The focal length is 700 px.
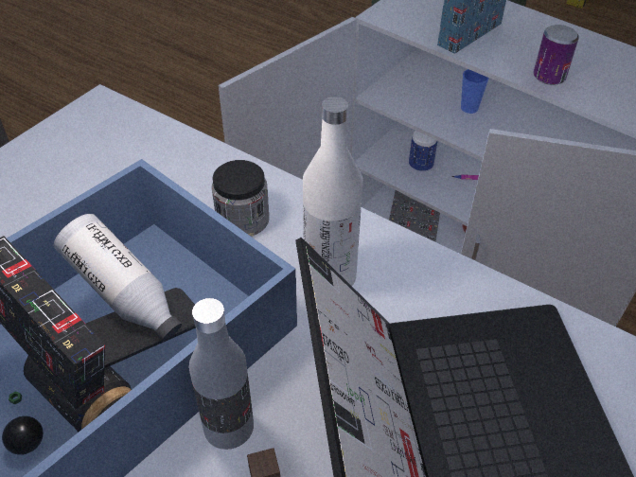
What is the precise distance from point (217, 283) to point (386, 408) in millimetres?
337

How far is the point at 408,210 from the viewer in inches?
88.34

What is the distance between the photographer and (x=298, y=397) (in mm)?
886

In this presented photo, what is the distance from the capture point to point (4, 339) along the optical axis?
0.942m

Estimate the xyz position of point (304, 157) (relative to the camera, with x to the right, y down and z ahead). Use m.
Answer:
(-0.036, -0.215, 1.874)

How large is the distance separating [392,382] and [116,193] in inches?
18.18

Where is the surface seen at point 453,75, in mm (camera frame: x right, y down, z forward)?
(382, -459, 1965)

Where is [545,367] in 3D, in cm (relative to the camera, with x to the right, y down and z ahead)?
(29.6, 16.8, 90.1)

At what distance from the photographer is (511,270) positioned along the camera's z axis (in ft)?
5.561

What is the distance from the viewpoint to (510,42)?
1654 millimetres

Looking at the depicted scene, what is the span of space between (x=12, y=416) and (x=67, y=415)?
10.1 cm

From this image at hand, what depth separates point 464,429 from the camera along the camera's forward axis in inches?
33.13

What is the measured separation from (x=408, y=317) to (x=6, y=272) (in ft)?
1.654

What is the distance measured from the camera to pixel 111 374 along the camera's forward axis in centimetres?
83.2

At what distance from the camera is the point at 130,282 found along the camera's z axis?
0.841m

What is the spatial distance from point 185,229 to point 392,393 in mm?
385

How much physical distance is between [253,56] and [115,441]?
2.313 m

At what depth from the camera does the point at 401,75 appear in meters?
1.961
